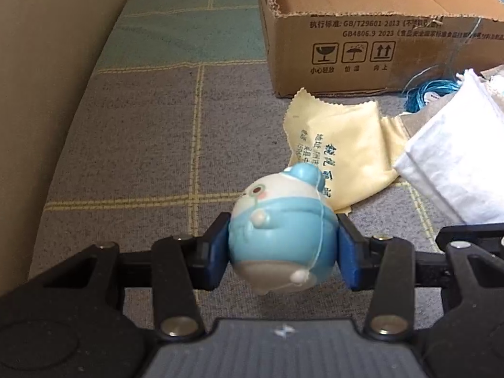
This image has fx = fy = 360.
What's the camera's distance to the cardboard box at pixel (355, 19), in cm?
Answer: 24.8 cm.
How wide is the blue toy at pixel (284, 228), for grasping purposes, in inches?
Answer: 1.6 in.
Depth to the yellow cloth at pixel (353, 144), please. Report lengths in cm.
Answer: 24.8 cm.
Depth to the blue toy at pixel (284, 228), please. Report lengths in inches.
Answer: 4.6 in.
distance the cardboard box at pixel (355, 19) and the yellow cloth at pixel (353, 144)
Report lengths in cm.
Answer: 9.1 cm.
